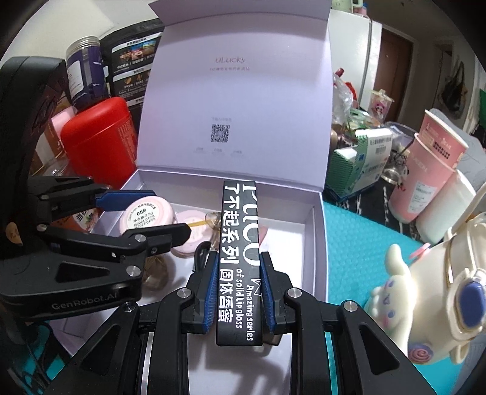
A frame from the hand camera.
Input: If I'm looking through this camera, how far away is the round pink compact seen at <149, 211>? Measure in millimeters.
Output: Approx. 133 mm
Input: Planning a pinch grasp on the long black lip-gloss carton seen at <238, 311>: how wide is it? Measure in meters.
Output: Approx. 0.024 m
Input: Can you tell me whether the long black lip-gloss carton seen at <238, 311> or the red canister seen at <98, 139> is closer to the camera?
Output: The long black lip-gloss carton
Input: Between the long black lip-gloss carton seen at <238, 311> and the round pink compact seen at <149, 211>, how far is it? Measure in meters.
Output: Approx. 0.097 m
